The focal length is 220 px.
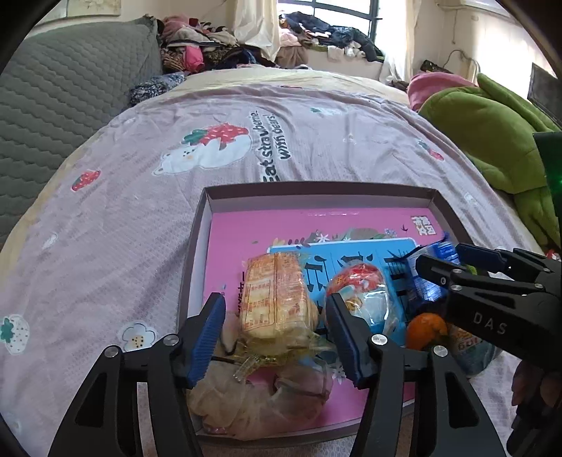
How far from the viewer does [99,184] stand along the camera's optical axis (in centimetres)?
25.9

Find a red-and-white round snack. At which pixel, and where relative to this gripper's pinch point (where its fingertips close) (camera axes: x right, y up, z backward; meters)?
(361,287), offset (0.053, 0.006, 0.005)

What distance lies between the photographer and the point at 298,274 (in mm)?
135

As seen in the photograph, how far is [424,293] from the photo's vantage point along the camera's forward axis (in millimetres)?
145

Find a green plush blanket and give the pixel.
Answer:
(492,133)

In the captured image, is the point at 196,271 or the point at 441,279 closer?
the point at 441,279

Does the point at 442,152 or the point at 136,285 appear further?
the point at 442,152

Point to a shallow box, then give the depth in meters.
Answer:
(316, 191), 0.228 meters

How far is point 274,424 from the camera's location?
95 millimetres

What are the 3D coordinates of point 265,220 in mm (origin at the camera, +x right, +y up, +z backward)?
(-12, 21, -222)

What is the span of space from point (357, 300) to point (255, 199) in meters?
0.15

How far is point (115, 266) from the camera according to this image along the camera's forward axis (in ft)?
0.58

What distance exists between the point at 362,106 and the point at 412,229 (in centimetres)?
44.7

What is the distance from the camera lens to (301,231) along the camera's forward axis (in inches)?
8.47

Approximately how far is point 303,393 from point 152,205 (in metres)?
0.25

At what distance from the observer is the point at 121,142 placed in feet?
1.13

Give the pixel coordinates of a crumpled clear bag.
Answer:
(260, 401)

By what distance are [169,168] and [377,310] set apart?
1.003ft

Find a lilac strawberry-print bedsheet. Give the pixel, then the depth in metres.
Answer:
[175, 210], 0.226 metres

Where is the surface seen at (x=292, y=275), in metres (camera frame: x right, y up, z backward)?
(0.009, -0.021, -0.135)

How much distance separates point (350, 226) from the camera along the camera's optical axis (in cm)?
22.1

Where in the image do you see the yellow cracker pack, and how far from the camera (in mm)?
[277, 302], 121 mm

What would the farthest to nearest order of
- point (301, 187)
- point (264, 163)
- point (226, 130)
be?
1. point (226, 130)
2. point (264, 163)
3. point (301, 187)
